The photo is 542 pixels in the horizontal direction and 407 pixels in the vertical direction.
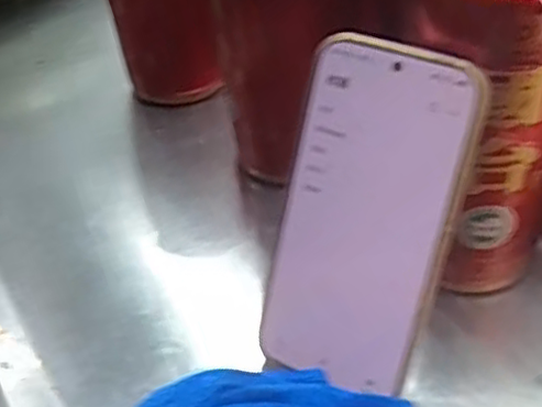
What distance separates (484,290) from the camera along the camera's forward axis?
1.234 feet

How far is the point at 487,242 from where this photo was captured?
1.130 ft

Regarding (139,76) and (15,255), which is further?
(139,76)

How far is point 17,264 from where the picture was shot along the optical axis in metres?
0.42

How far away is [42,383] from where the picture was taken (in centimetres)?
36.4

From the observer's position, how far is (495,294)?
37.8 centimetres

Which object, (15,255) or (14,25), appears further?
(14,25)

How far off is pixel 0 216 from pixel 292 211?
0.23 m

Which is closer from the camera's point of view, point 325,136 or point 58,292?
point 325,136

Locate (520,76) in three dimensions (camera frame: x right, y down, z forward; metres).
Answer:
(0.097, -0.049, 0.280)

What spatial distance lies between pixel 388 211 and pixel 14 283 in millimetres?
224

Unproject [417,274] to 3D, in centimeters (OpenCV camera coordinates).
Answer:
(6.1, 3.0, 30.3)

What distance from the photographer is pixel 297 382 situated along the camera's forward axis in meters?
0.32

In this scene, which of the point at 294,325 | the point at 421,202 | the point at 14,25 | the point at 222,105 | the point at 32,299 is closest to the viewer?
the point at 421,202

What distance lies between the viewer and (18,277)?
417 millimetres

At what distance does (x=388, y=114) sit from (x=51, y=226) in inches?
9.62

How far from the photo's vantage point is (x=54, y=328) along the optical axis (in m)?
0.39

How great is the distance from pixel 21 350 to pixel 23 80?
0.33 meters

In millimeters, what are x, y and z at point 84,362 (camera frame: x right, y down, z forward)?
(-95, 81, 372)

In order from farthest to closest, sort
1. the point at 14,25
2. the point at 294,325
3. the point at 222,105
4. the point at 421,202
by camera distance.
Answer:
the point at 14,25 → the point at 222,105 → the point at 294,325 → the point at 421,202

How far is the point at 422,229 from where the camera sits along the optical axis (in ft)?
0.98

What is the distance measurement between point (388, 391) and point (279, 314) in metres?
0.06

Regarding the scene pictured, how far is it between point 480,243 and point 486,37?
107mm
